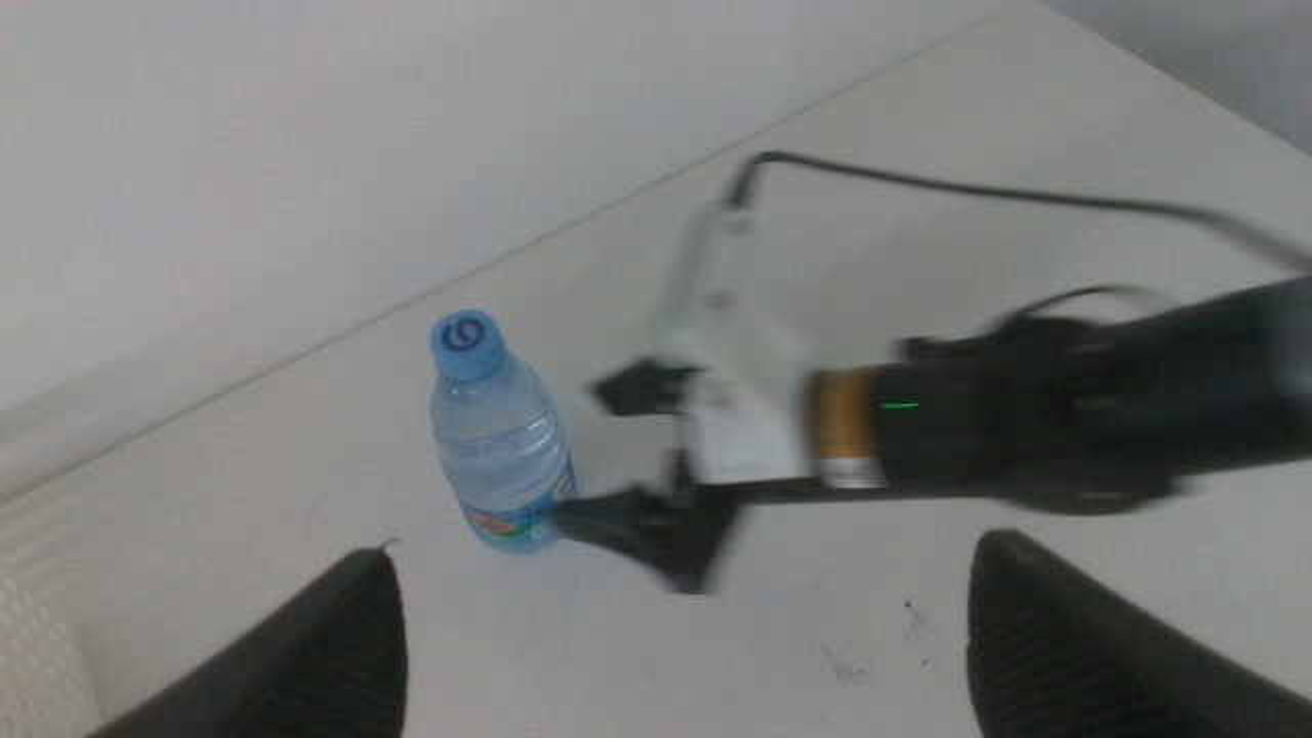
How wide is the bottle where the fingers would close on it, in cm? Tell me briefly.
Answer:
6.0 cm, roughly.
